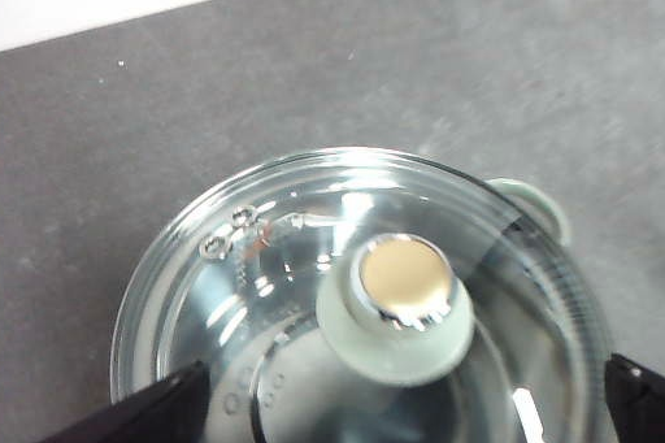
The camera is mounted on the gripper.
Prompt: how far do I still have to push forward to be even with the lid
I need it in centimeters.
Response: About 10.4 centimeters.

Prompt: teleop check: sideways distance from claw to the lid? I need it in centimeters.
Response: Left: 0.3 centimeters.

